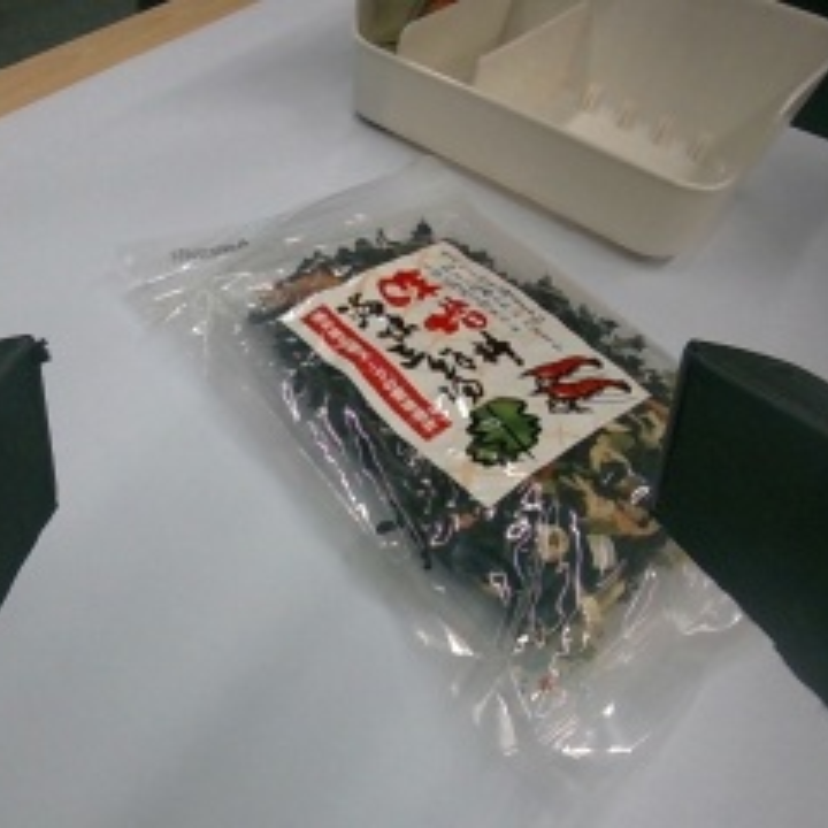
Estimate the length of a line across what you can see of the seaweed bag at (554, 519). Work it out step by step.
True size ≈ 26.3 cm
Opposite edges: (306, 209), (691, 691)
Size in the image = sqrt((691 - 306)^2 + (691 - 209)^2) = 617 px
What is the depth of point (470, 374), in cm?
29.6
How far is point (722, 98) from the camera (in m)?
0.436
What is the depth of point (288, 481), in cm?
28.5
